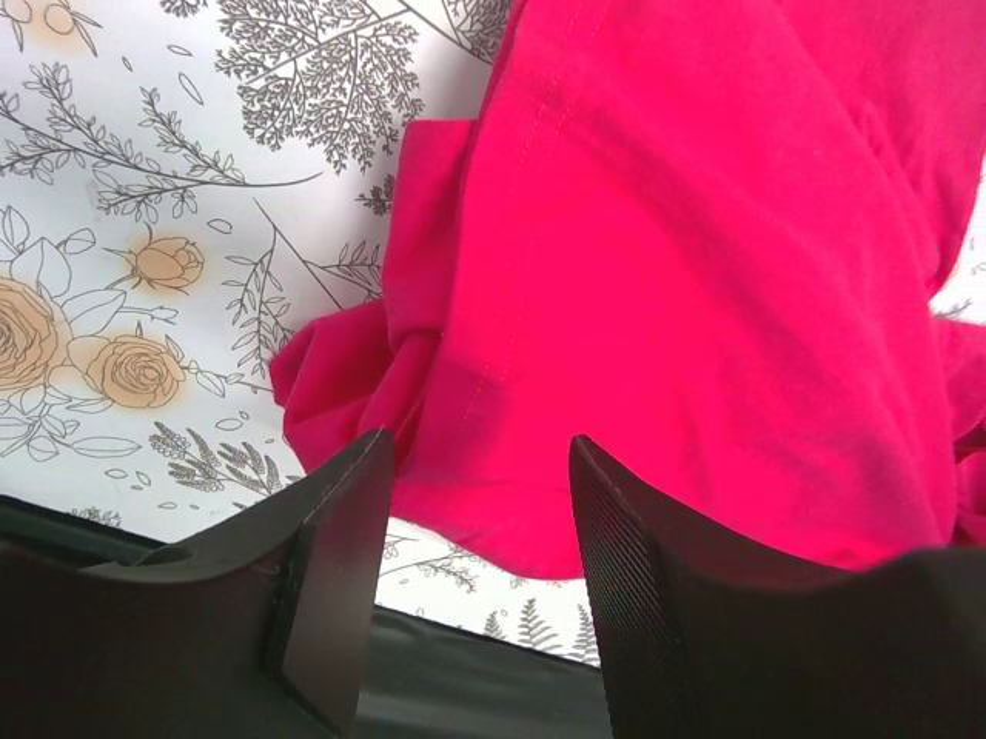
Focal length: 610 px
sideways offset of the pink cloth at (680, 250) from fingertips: 6.4 centimetres right
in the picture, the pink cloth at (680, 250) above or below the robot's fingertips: above
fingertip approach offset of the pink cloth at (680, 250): 7.2 centimetres
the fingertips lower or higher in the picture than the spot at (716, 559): higher
